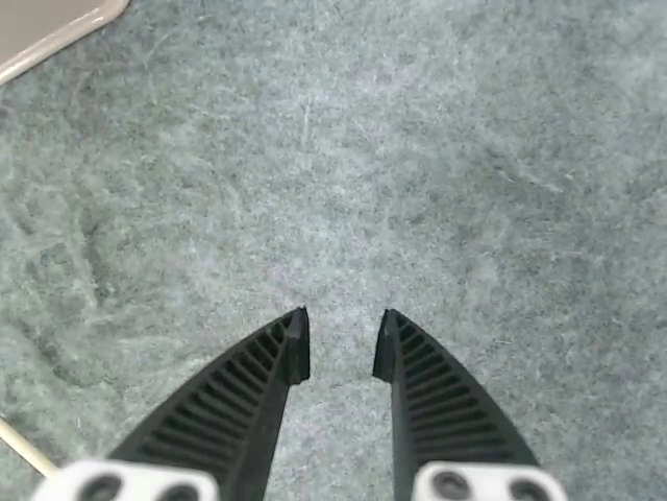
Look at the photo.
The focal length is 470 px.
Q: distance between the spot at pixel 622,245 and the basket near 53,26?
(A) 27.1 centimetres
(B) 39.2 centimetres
(A) 27.1 centimetres
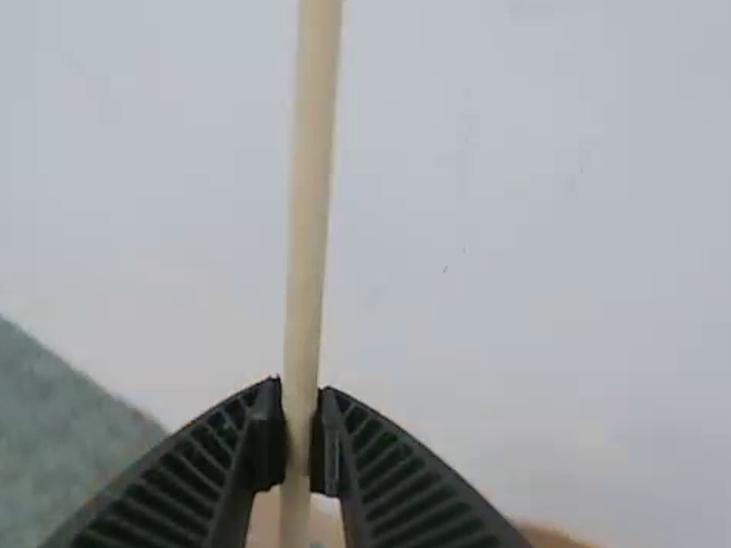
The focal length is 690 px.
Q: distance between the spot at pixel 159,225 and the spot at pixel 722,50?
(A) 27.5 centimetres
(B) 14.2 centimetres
(A) 27.5 centimetres
